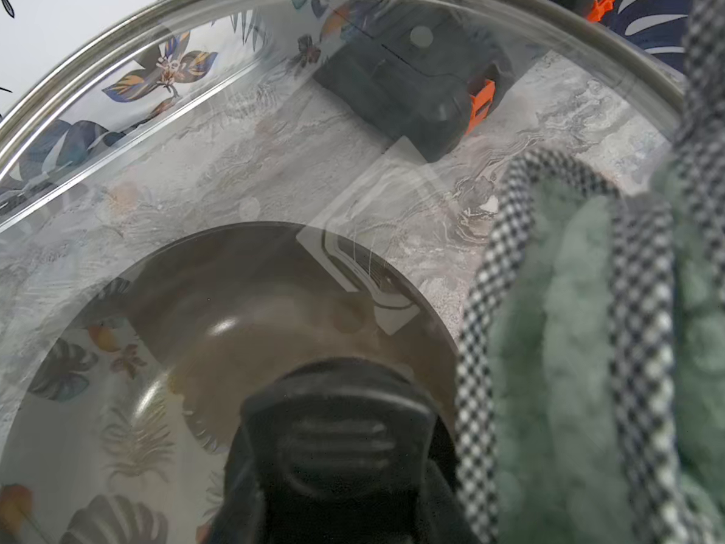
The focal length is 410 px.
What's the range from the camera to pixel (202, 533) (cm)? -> 14.1 centimeters
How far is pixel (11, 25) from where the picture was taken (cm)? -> 32.9 centimeters
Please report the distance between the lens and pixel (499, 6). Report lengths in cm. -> 15.5 centimeters
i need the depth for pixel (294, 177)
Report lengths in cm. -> 41.9 centimeters
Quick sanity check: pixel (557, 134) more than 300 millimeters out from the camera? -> yes
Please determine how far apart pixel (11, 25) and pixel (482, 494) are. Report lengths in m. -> 0.475 meters
